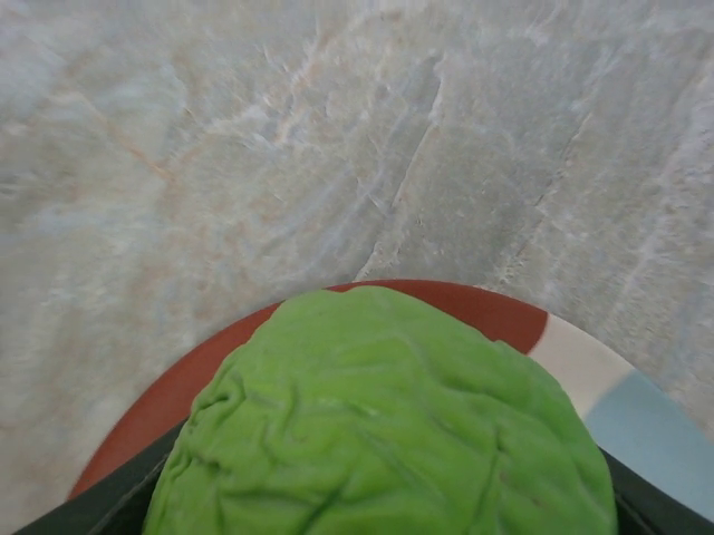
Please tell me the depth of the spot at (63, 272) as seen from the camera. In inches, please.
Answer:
7.1 inches
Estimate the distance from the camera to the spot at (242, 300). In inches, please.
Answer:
7.0 inches
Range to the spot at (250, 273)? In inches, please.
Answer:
7.1 inches
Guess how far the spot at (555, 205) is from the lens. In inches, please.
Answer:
7.4 inches
